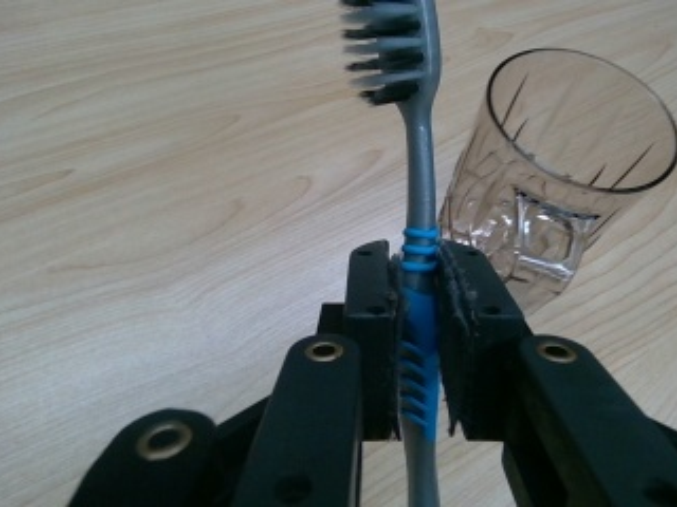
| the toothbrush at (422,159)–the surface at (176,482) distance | 7.2 centimeters. |
